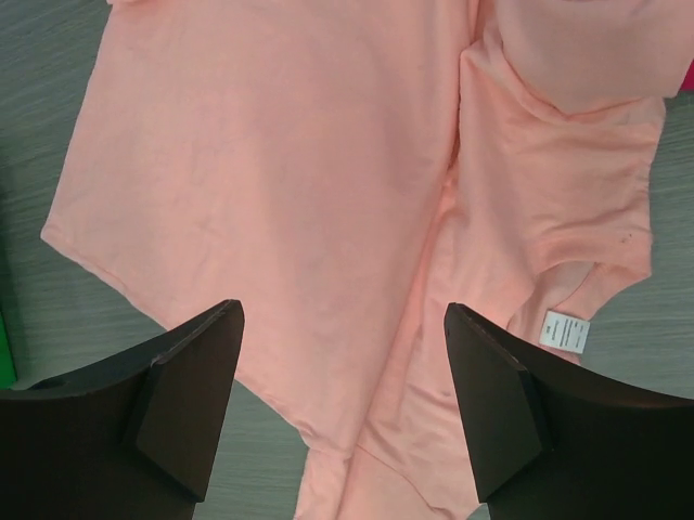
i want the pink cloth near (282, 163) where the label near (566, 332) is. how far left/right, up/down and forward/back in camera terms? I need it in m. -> right: 0.225, down: 0.142, back: 0.062
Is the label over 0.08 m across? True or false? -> False
